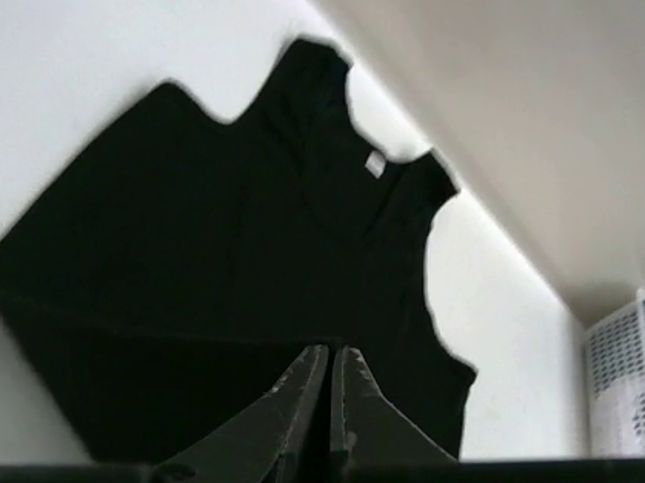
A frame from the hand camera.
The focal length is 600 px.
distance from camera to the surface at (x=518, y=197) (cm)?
Around 81.6cm
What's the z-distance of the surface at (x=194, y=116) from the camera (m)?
Around 0.457m
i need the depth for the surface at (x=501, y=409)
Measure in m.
Around 0.649m
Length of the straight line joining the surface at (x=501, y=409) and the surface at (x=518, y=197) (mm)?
Around 306mm
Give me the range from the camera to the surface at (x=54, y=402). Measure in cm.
Around 31.0cm
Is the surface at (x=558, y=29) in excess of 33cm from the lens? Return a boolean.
True
